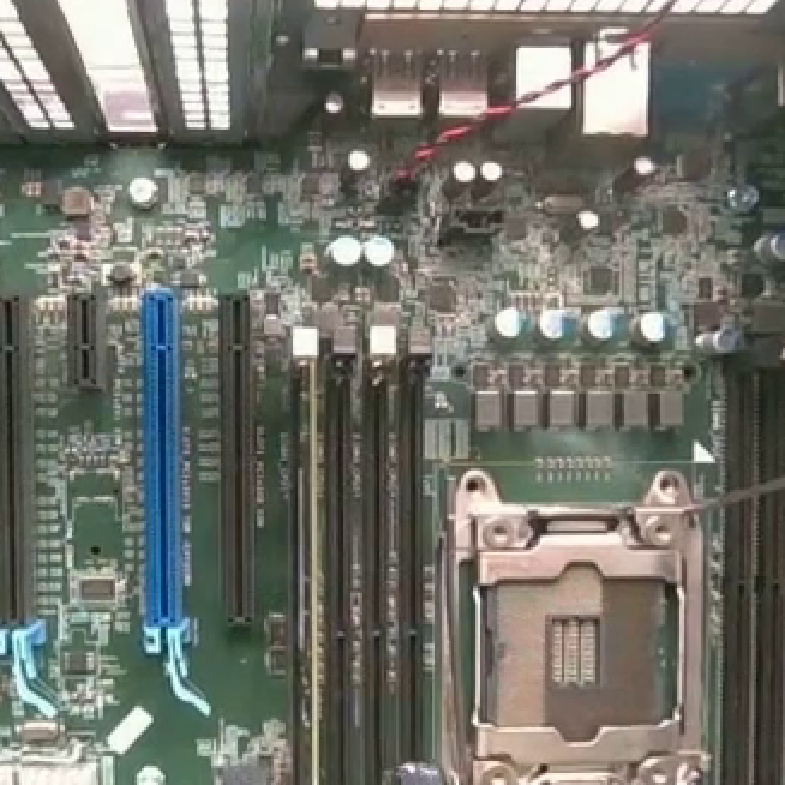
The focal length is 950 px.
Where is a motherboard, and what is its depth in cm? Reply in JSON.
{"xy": [315, 452], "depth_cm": 23.9}
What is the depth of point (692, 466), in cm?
27.1
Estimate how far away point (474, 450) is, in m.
0.268
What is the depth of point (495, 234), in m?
0.259
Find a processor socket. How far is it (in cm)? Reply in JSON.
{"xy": [570, 603], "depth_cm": 26.8}
